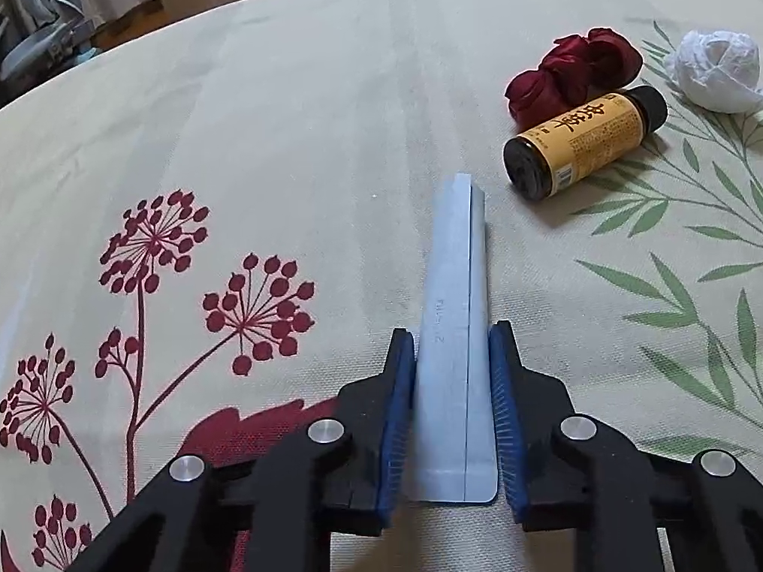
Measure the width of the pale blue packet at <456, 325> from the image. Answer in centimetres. 1.8 centimetres
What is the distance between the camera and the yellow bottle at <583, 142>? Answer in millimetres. 149 millimetres
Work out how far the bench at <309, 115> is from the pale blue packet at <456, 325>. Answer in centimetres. 12.9 centimetres
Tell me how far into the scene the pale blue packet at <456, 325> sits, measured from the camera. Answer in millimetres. 121 millimetres
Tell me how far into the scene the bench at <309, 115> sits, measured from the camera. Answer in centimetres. 20.0 centimetres
